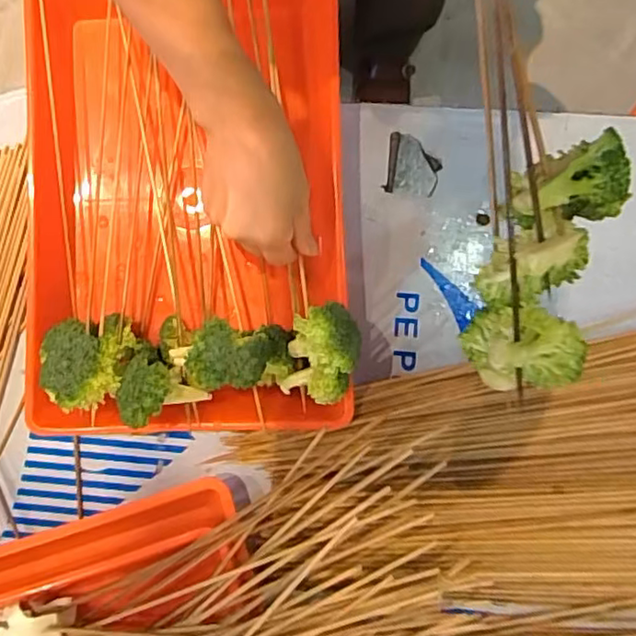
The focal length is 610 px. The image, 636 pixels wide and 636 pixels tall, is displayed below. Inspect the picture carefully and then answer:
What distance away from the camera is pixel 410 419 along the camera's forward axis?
1.517 ft

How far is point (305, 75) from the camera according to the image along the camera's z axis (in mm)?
473

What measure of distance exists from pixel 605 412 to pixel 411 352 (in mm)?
140

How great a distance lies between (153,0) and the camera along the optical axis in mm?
280

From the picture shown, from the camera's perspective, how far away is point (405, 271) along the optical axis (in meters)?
0.486

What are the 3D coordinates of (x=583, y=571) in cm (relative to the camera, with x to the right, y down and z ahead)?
(18.7, 17.8, 47.6)

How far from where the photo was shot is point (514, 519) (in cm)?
46.8

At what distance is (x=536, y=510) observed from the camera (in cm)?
46.8

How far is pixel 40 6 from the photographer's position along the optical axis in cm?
41.8

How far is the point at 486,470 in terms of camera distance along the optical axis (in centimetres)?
46.6

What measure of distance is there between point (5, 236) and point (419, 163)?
1.112ft

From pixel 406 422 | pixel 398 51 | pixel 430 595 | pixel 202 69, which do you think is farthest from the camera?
pixel 398 51

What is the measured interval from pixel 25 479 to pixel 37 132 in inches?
10.66

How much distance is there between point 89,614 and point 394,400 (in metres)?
0.261

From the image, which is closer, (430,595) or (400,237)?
(430,595)

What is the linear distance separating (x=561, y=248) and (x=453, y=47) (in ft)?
2.886

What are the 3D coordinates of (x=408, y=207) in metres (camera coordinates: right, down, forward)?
(0.071, -0.089, 0.486)

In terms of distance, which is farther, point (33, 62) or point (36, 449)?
point (36, 449)

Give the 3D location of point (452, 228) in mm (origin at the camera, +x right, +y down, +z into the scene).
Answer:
(104, -71, 483)

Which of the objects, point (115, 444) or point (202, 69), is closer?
point (202, 69)

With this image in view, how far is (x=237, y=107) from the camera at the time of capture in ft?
1.082

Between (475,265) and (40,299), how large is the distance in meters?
0.327

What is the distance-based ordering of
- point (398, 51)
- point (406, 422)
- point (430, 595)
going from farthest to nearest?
point (398, 51)
point (406, 422)
point (430, 595)
